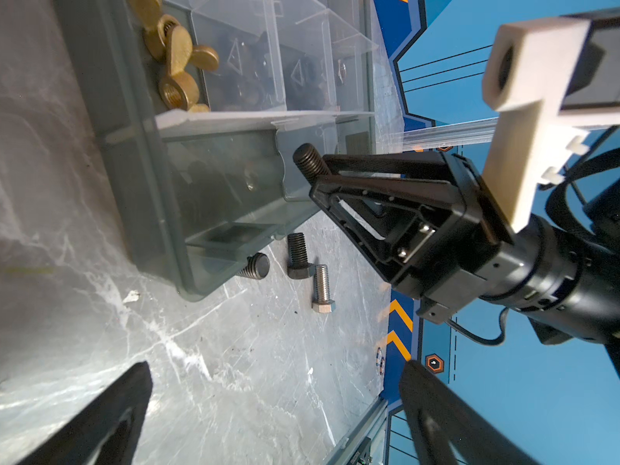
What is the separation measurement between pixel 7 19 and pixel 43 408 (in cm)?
14.0

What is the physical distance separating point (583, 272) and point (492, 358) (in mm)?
650

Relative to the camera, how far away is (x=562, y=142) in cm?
13.6

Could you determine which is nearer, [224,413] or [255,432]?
[224,413]

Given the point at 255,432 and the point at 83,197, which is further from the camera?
the point at 255,432

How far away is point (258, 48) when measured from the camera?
0.13m

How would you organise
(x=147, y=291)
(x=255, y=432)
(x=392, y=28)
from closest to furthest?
(x=147, y=291) < (x=255, y=432) < (x=392, y=28)

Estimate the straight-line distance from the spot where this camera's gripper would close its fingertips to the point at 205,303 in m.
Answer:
0.09

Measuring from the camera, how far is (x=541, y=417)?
648 millimetres

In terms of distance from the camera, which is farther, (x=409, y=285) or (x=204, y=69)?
(x=409, y=285)

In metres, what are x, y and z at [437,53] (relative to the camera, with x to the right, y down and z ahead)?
(0.265, -0.355, 0.586)

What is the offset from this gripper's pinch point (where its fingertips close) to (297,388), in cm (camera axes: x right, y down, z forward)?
(-0.2, 11.1, 19.6)

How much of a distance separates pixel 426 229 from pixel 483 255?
29mm

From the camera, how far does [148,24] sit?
0.11 metres

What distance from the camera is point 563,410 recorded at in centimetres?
63.8

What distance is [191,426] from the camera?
163 mm

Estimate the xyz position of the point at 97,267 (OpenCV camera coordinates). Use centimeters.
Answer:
(-9.9, 1.5, 10.9)

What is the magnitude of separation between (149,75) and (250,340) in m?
0.18

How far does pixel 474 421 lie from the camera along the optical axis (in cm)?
7.5

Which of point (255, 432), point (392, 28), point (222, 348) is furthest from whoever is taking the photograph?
point (392, 28)

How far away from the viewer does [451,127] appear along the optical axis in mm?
807

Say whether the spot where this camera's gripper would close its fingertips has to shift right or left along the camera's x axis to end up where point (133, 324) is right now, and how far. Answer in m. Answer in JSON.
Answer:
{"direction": "left", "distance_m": 0.079}

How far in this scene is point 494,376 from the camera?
2.269 ft

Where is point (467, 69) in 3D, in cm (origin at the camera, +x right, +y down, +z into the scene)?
(34.1, -33.7, 61.9)

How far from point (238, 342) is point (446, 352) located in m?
0.70

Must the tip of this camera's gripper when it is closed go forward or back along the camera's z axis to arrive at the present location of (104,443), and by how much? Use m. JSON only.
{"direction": "back", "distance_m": 0.026}

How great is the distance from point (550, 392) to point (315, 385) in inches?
24.54
